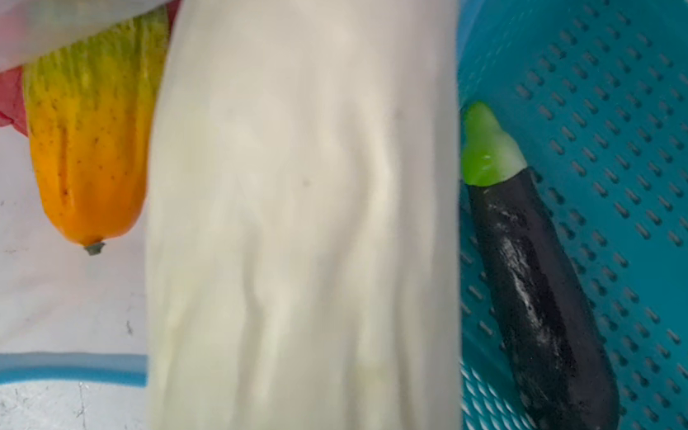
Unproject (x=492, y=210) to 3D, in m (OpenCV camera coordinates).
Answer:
(0.067, -0.003, 0.264)

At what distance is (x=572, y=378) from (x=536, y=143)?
10.8cm

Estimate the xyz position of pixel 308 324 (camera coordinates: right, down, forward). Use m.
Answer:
(-0.004, 0.011, 0.063)

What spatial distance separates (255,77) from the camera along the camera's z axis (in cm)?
6.4

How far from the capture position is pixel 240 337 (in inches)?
2.50

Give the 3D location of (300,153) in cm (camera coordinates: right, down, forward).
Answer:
(-0.5, -0.7, 6.3)

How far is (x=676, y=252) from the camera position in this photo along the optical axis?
30.4 cm

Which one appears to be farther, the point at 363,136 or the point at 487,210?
the point at 487,210

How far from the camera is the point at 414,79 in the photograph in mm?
67

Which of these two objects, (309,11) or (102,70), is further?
(102,70)

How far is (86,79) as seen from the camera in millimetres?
157

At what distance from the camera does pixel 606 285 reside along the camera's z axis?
0.984 feet

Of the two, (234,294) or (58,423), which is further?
(58,423)

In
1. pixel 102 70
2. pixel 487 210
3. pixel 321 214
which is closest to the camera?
pixel 321 214

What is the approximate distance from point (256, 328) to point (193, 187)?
0.017 meters

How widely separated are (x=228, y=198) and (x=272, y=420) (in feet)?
0.079

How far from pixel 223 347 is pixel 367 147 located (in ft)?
0.089

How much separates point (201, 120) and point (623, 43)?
0.293 m

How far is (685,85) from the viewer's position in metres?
0.302

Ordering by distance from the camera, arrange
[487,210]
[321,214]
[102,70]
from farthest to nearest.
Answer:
[487,210] > [102,70] > [321,214]

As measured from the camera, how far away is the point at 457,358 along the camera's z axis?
0.248 ft

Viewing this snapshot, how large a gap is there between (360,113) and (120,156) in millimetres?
119

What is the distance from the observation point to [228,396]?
64 millimetres
